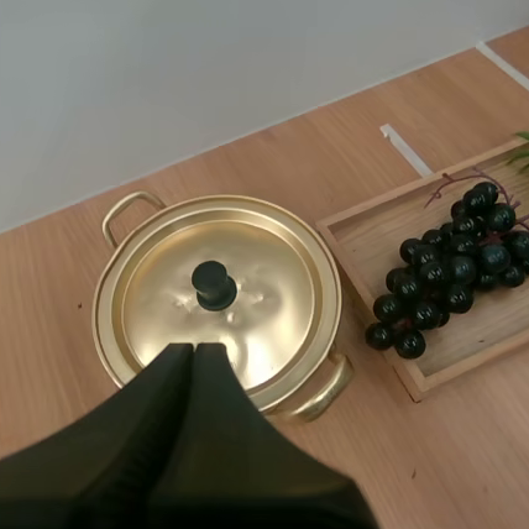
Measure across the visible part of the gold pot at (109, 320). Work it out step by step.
True size: about 16.9 cm
Edge pixels: (100, 276), (338, 321)
Apparent size = sqrt((338 - 100)^2 + (321 - 276)^2) = 242 px
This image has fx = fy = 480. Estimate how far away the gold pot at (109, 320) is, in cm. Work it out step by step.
Distance = focal length * true size / apparent size = 480 * 16.9 / 242 = 33.5 cm
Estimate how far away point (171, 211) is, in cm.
37.2
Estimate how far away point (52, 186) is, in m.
0.460
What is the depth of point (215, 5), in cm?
38.7
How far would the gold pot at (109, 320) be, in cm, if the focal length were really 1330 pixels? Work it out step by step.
Distance = focal length * true size / apparent size = 1330 * 16.9 / 242 = 92.9 cm
